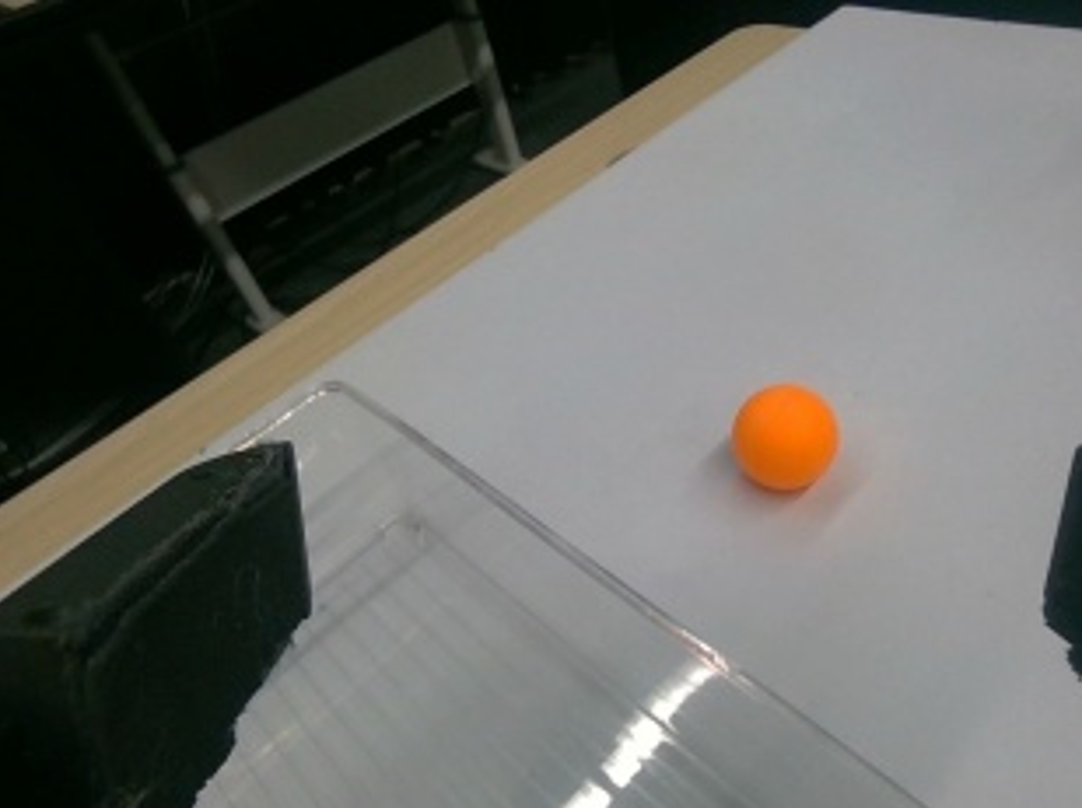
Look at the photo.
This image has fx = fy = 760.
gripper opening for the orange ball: 4.0 centimeters.
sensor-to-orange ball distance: 28.3 centimeters.
